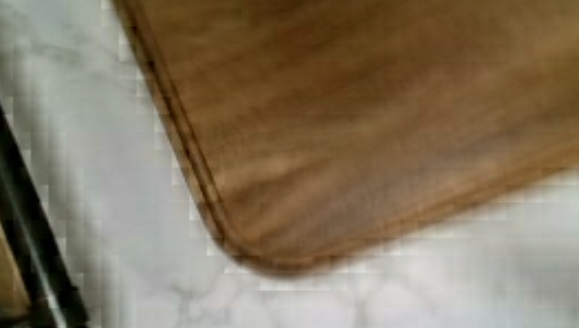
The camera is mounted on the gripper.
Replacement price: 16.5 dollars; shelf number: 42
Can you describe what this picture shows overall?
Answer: A brown wooden board with a rounded corner and a grooved edge lies on a pale, marble-patterned surface. A dark, narrow object edges into the lower left. The image is blurry and blocky.
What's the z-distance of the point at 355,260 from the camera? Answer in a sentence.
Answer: Judging by eye, the point at 355,260 is 40.1 centimetres from the camera.
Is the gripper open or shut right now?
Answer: Can't tell from this view.
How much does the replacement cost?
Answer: The replacement costs 16.5 dollars.
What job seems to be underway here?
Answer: No clear task can be made out from this view.
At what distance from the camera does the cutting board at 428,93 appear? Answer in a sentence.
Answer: Seen from the camera, the cutting board at 428,93 lies at a depth of 39.7 centimetres.
